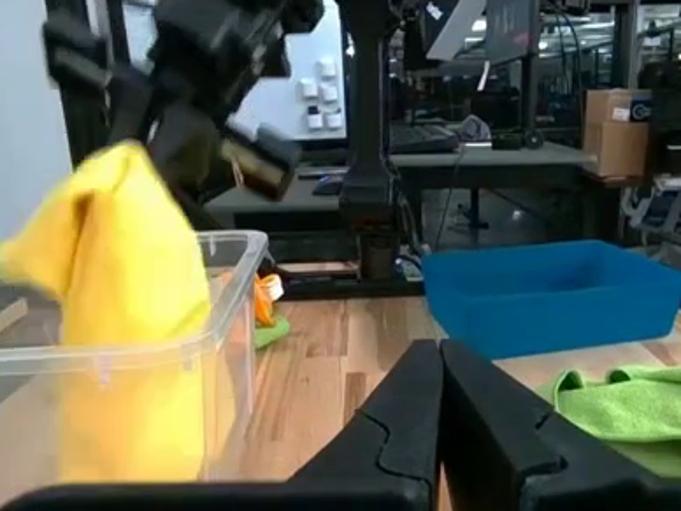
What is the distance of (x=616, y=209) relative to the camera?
2.770 metres

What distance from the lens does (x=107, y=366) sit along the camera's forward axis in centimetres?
26.1

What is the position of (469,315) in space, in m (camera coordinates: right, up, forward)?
(0.126, -0.058, 0.548)

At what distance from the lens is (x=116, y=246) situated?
27.1 centimetres

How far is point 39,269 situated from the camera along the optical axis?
0.279 metres

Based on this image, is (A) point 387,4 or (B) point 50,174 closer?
(A) point 387,4

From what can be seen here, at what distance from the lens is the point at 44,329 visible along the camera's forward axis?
44.9cm

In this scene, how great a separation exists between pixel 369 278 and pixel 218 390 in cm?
48.7

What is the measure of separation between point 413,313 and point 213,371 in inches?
17.01

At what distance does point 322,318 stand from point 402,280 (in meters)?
0.143

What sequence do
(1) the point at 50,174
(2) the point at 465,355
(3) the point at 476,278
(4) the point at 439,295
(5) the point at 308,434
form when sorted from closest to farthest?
(2) the point at 465,355
(5) the point at 308,434
(4) the point at 439,295
(3) the point at 476,278
(1) the point at 50,174

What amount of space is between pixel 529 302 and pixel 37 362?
0.430m

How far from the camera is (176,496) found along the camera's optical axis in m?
0.036

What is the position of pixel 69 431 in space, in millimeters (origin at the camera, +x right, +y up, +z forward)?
(-127, -83, 279)

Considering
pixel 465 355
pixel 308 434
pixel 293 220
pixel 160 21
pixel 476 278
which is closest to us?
pixel 465 355

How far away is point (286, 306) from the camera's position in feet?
2.508

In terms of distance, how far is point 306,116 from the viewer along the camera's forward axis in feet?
11.476

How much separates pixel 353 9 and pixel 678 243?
275.5 centimetres

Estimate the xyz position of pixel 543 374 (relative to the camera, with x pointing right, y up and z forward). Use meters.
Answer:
(0.195, -0.115, 0.532)

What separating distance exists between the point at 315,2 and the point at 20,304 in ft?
1.082

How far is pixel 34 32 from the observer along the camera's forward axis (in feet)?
9.259

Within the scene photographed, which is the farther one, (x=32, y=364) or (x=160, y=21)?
(x=160, y=21)

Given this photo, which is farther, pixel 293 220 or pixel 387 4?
pixel 293 220
